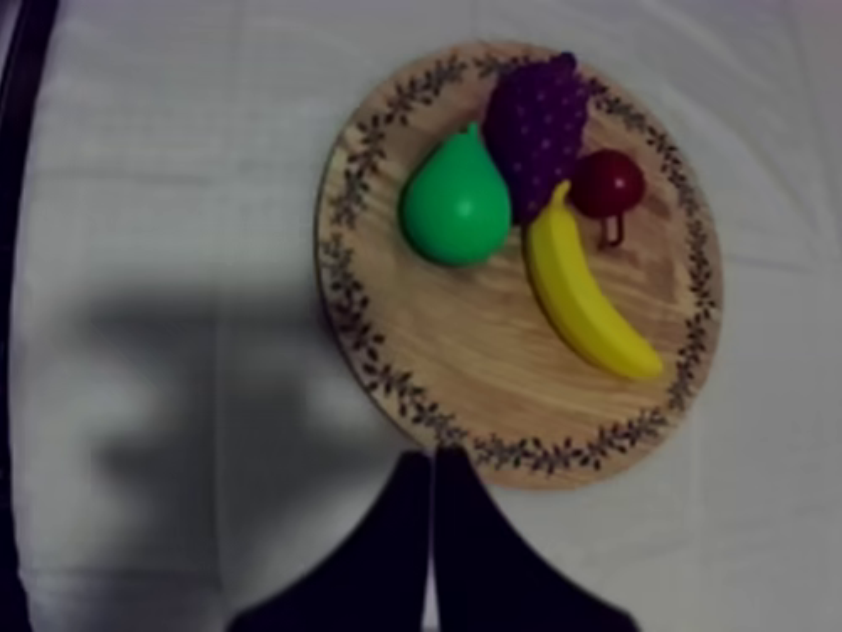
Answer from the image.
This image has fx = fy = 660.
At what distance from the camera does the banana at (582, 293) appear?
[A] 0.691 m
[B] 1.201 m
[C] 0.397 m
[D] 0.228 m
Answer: C
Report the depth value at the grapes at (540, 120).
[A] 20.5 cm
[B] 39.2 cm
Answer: B
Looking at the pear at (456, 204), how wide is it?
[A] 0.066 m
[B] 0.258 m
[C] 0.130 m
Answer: A
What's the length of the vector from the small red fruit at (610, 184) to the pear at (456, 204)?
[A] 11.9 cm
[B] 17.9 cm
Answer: A
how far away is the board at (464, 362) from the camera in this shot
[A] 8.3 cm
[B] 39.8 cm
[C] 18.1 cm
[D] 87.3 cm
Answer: B
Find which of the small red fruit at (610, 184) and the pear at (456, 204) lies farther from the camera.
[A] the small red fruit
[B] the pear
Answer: A
